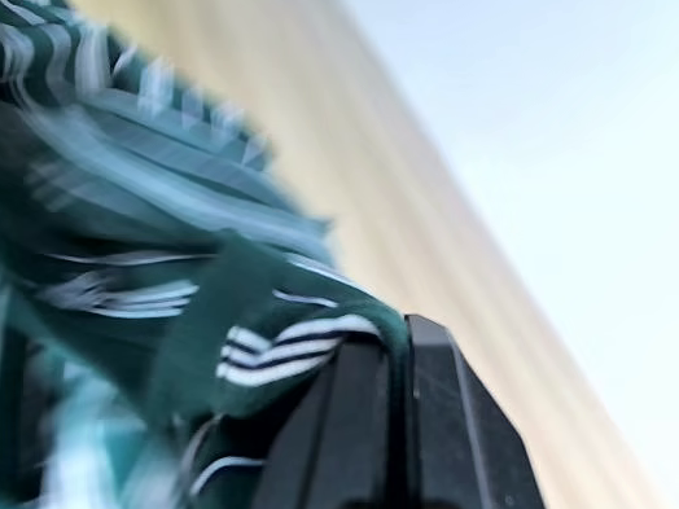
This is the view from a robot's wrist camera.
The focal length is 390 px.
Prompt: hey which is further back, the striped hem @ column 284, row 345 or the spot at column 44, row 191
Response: The spot at column 44, row 191.

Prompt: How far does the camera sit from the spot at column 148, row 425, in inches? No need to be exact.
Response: 5 inches.

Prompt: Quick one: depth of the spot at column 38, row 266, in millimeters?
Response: 143 millimeters.

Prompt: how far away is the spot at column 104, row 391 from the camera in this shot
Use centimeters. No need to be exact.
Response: 12 centimeters.

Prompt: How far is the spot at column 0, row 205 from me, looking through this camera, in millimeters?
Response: 150 millimeters.

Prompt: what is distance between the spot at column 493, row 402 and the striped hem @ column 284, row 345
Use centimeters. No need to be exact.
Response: 4 centimeters.

